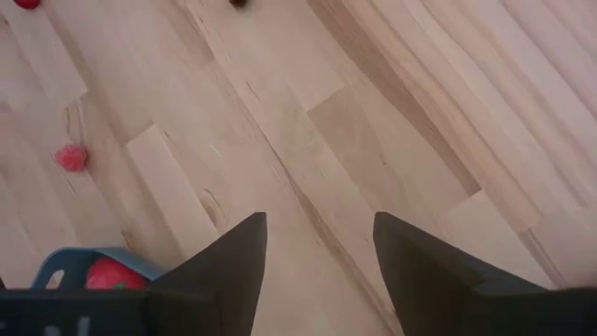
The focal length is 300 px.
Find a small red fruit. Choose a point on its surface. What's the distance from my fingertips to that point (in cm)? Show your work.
Where the fingertips would meet: at (325, 221), depth ≈ 10.9 cm
Small red fruit: at (71, 155), depth ≈ 31.6 cm
Forward = object depth - fingertip depth = 31.6 - 10.9 = 20.7 cm
Right of the fingertips ≈ -24.7 cm
Down from the fingertips ≈ -3.4 cm
Straight-line distance = sqrt(forward^2 + right^2 + down^2) = sqrt(20.7^2 + (-24.7)^2 + (-3.4)^2) = 32.4 cm
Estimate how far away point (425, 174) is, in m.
0.279
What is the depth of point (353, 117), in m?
0.293
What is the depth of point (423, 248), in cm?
7.5
